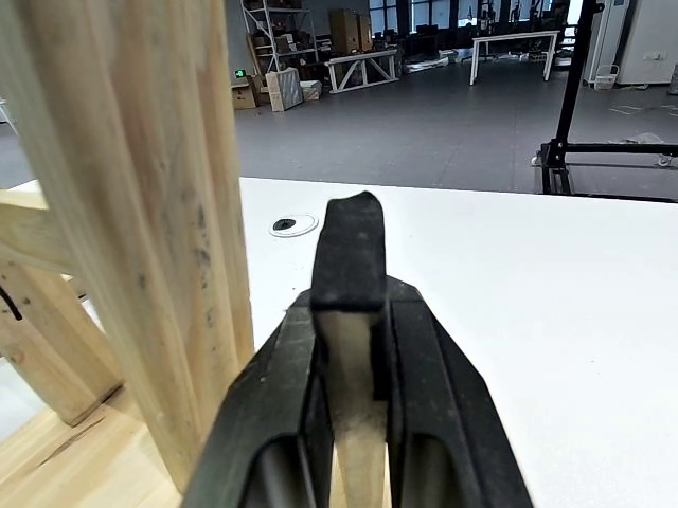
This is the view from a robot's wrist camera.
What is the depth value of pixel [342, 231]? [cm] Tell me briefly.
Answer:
Somewhere near 7.3 centimetres.
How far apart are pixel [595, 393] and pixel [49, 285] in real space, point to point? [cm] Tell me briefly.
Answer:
My estimate is 29.4 centimetres.
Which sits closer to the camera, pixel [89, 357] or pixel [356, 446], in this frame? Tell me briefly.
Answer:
pixel [356, 446]
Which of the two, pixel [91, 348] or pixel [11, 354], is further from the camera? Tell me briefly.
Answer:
pixel [91, 348]
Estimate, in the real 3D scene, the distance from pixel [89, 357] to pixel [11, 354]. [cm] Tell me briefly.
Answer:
Close to 3.5 centimetres.
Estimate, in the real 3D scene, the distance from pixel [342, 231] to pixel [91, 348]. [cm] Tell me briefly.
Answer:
Approximately 20.1 centimetres.
